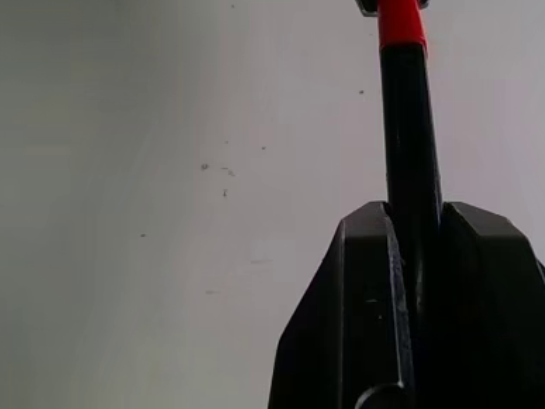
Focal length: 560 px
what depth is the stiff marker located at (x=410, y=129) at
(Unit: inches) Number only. 3.8
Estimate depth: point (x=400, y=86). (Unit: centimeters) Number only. 10.0
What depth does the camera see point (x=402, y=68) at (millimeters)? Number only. 102
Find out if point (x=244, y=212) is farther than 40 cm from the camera no
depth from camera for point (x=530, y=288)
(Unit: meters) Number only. 0.064
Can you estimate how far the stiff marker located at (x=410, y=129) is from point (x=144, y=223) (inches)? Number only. 3.8
